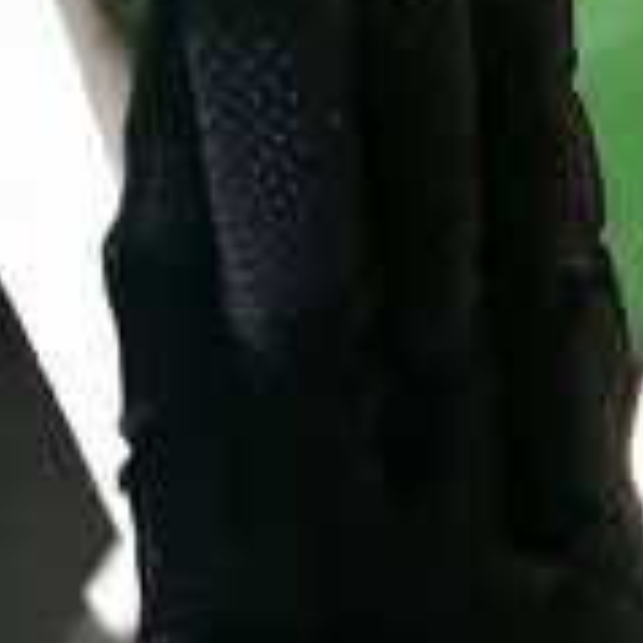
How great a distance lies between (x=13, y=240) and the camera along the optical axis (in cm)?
314.3

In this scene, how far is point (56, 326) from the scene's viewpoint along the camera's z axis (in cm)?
319.5

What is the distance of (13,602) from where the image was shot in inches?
27.37

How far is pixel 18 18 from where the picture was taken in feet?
9.449

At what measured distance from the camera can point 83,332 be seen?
319.5 cm

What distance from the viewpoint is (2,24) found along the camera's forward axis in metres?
2.906

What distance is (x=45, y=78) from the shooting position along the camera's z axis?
2.934 metres

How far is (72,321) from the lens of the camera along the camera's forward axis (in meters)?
3.190

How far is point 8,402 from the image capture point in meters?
0.708
